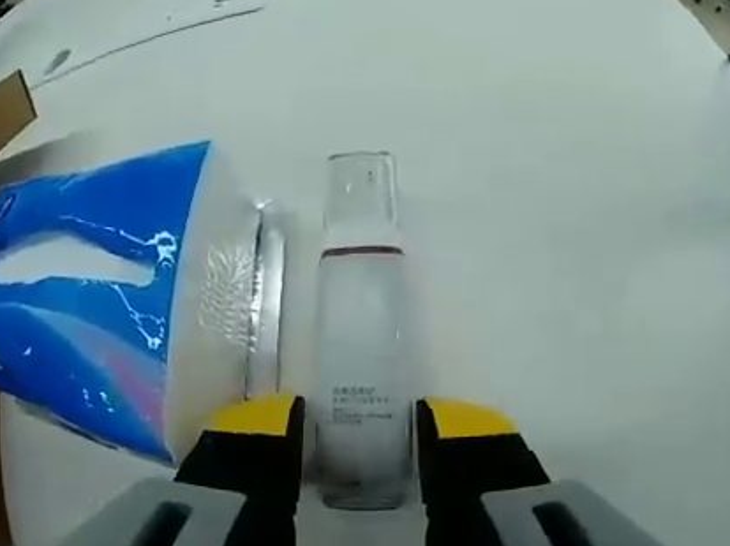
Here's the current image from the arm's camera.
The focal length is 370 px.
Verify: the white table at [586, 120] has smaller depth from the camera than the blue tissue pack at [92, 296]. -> No
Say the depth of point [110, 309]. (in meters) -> Looks like 0.083 meters.
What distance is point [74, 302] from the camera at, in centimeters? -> Somewhere near 8.1 centimeters.
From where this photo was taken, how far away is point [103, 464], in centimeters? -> The depth is 12.4 centimeters.
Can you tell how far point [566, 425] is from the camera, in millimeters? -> Around 120 millimeters.
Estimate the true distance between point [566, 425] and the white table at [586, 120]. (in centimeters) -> 15.3 centimeters or so.
